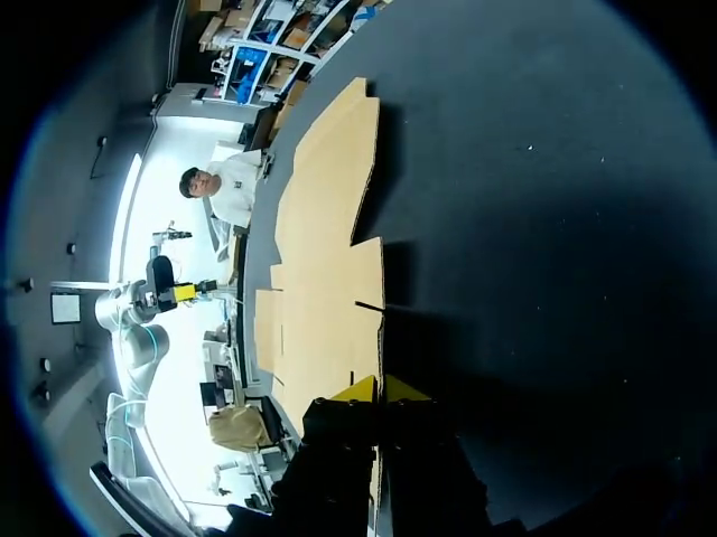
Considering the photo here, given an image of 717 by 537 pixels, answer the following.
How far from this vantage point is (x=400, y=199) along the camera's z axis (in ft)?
0.438

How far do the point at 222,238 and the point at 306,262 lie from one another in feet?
9.820

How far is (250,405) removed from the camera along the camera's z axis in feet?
6.988

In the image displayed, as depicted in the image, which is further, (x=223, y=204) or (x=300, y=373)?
(x=223, y=204)

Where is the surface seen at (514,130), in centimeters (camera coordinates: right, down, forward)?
(6.2, -7.0, 7.5)

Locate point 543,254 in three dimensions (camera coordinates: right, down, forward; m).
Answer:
(0.061, -0.012, 0.070)

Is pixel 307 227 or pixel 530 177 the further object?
pixel 307 227

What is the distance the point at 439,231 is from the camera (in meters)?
0.110

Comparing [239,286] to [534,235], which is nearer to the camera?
[534,235]

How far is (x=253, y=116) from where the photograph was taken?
237.1 centimetres

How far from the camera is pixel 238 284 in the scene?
48.69 inches

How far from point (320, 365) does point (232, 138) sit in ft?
12.117

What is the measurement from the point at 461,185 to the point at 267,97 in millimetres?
3635

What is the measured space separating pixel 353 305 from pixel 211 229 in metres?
3.184

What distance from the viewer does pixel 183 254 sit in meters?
2.279

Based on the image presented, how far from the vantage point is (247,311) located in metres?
0.635

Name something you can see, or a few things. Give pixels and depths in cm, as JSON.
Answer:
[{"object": "cardboard", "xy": [324, 246], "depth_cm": 18.8}]

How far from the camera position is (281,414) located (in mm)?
339
